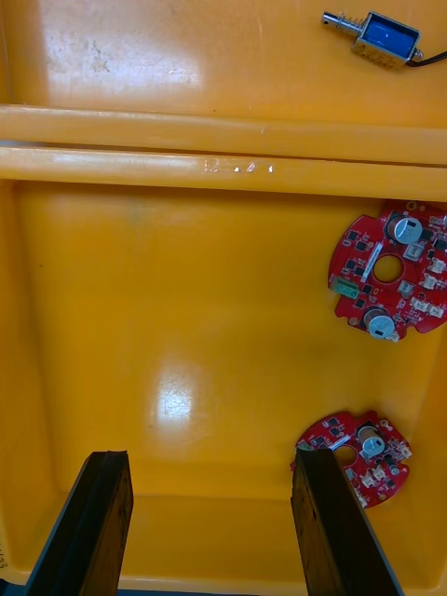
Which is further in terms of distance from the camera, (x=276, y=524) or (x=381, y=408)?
(x=276, y=524)

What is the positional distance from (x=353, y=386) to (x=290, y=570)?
149 millimetres

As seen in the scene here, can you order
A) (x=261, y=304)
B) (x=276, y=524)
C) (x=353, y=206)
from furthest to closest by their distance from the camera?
(x=276, y=524) → (x=261, y=304) → (x=353, y=206)

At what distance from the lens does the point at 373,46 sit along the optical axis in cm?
19.5

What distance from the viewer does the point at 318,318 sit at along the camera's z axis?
26.2 cm

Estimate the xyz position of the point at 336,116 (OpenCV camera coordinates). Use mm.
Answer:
(73, -103, 218)

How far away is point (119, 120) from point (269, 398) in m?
0.219

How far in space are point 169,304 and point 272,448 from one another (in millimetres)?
151

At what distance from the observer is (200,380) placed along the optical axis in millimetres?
280

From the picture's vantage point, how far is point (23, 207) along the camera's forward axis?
0.781ft

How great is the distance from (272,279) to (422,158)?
0.116m

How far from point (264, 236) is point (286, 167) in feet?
0.255

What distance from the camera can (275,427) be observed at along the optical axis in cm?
29.5

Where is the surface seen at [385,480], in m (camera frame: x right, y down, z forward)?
(0.138, 0.155, 0.293)

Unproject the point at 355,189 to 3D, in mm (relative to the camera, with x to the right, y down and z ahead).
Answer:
(66, -47, 171)

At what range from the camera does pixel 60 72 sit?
21.2cm

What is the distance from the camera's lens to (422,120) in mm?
218

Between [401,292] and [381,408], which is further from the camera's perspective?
[381,408]

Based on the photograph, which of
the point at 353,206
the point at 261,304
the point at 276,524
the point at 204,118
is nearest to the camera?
the point at 204,118

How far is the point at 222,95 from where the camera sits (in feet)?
0.705

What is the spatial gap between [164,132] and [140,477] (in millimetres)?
280

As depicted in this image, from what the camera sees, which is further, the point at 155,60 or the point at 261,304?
the point at 261,304

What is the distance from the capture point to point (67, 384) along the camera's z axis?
28.4cm
